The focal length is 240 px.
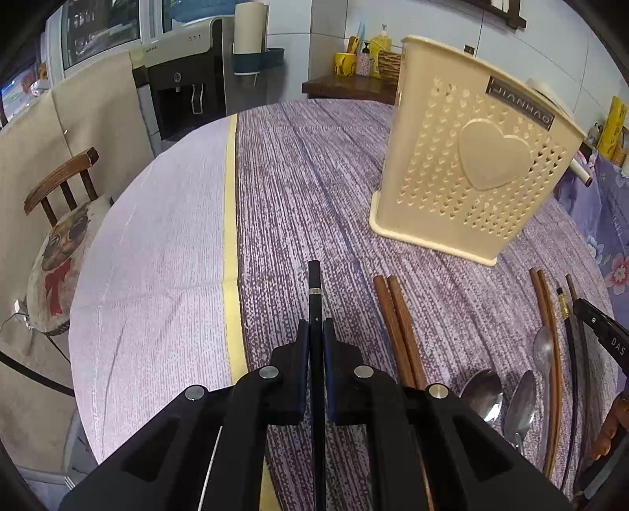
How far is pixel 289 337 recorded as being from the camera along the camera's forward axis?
0.141 m

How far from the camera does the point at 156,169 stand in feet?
0.819

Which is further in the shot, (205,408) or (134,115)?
(134,115)

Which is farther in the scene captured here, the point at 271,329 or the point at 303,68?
the point at 303,68

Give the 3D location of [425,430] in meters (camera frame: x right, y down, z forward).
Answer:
(0.035, 0.053, 0.057)

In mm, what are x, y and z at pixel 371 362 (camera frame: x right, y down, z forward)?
(34, 59, 133)

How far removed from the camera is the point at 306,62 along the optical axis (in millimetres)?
592

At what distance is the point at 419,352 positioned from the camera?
0.137 metres

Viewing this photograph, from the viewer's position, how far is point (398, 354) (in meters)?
0.132

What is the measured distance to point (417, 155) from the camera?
5.23 inches

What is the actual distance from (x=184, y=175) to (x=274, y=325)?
21.1 cm

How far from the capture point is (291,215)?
0.204m

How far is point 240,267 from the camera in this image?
0.552 feet

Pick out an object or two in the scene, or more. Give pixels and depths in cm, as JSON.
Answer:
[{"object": "cream utensil holder", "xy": [472, 165], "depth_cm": 12.2}, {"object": "bench", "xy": [299, 177], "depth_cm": 24.0}, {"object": "black chopstick", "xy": [313, 291], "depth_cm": 13.5}]

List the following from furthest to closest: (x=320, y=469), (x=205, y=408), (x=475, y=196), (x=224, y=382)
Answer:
(x=475, y=196)
(x=224, y=382)
(x=320, y=469)
(x=205, y=408)

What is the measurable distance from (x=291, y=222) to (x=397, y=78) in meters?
0.699

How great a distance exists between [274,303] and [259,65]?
2.200 feet

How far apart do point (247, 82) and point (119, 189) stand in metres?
0.554
